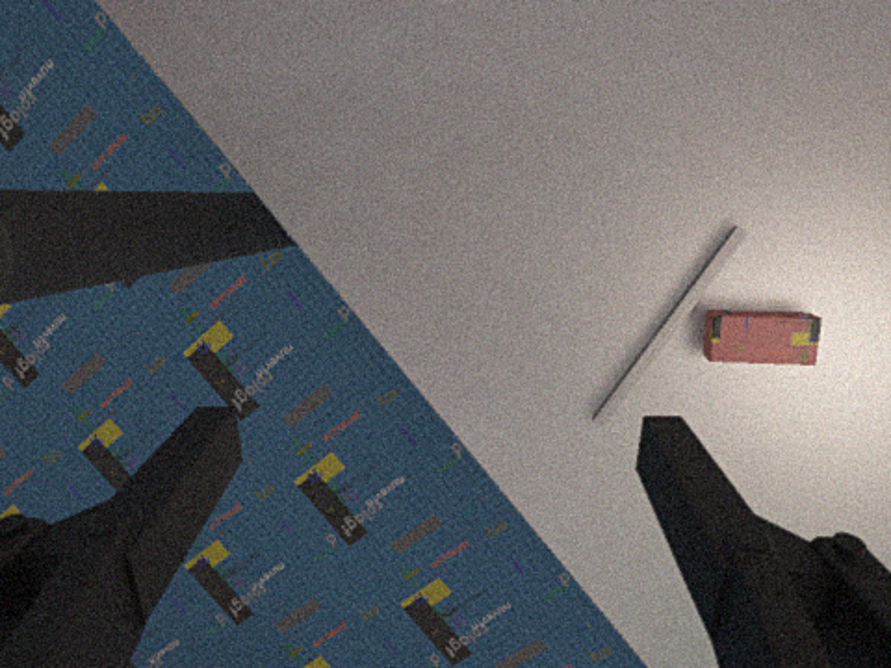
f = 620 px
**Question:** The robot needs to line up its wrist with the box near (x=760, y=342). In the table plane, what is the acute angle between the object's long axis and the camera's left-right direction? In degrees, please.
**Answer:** 0 degrees

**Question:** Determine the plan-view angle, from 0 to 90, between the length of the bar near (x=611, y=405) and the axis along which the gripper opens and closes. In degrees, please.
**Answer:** 59 degrees

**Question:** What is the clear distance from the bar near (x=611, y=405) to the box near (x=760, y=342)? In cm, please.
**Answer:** 1.0 cm

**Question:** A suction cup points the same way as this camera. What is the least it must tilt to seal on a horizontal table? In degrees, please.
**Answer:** 15 degrees

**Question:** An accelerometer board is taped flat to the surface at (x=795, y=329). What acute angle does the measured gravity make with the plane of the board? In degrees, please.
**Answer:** 89 degrees

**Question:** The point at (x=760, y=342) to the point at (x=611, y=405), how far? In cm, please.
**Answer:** 10.2 cm

